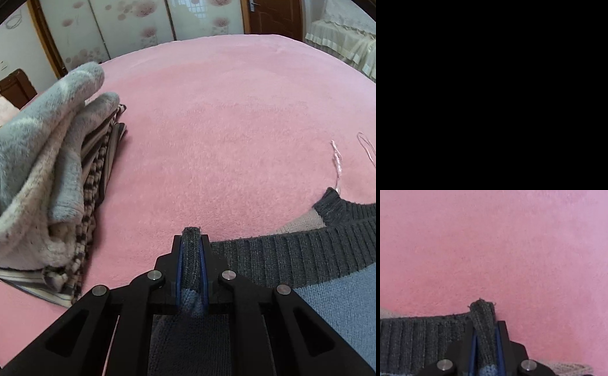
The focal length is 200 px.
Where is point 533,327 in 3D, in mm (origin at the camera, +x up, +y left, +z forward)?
(-29, -25, 124)

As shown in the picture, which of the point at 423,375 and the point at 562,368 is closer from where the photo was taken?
the point at 423,375

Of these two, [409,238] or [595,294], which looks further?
[409,238]

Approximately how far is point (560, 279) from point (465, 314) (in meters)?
0.073

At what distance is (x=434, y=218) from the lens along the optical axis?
186 mm

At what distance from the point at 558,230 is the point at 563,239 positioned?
11 mm

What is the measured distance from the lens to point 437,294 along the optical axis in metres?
0.142

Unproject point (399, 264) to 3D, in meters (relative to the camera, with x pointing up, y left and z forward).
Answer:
(0.016, 0.083, 0.160)

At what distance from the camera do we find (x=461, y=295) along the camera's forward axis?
0.460ft

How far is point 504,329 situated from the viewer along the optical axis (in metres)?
0.109

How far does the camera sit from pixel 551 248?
15.5 cm

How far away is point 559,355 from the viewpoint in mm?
113

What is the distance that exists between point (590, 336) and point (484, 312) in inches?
2.85

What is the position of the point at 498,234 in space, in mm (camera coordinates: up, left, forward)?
(42, -4, 167)

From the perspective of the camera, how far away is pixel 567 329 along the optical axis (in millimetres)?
121

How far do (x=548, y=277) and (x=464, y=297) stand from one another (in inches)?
2.47

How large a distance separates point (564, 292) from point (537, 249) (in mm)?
42

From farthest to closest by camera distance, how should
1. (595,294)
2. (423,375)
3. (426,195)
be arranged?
(426,195), (595,294), (423,375)

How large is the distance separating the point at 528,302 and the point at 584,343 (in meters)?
0.048

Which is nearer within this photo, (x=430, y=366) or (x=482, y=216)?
(x=430, y=366)

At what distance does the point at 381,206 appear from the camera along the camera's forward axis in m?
0.214

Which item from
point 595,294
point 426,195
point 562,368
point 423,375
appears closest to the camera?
point 423,375

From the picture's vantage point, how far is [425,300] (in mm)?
139
